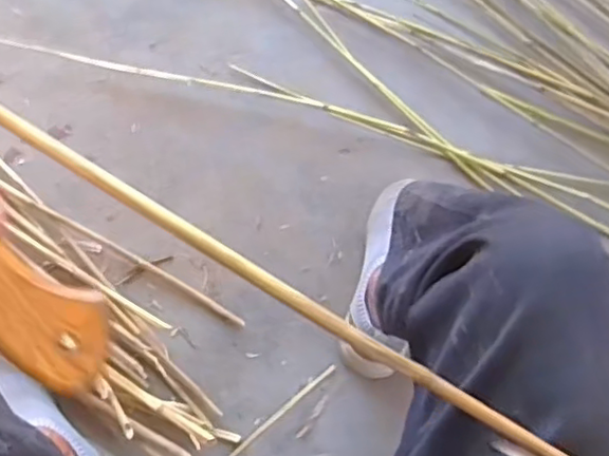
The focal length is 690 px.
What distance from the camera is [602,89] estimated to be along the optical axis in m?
1.069

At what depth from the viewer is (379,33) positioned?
1.079 meters

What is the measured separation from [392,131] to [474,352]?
58.2 cm

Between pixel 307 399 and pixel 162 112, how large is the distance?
466 mm

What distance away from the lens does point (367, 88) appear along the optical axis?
1.049 m

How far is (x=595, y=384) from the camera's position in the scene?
47.8 centimetres

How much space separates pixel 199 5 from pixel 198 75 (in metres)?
0.122

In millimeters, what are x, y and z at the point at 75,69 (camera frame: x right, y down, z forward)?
(-365, -253, 1048)

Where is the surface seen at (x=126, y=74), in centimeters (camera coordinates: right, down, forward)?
(-28.3, -24.3, 104.7)

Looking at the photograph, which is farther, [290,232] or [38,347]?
[290,232]

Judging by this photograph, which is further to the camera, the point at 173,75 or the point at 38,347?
the point at 173,75

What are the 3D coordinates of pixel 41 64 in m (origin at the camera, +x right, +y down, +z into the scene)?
(-0.425, -0.264, 1.060)

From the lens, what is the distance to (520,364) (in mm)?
471

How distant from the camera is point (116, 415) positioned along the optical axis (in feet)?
2.700

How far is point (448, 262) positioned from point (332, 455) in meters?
0.453

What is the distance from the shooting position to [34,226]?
3.103 feet

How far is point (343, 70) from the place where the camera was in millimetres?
1059

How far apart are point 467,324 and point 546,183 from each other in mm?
586

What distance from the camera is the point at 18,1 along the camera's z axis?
1.094 m

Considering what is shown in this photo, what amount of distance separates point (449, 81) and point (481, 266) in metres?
0.633
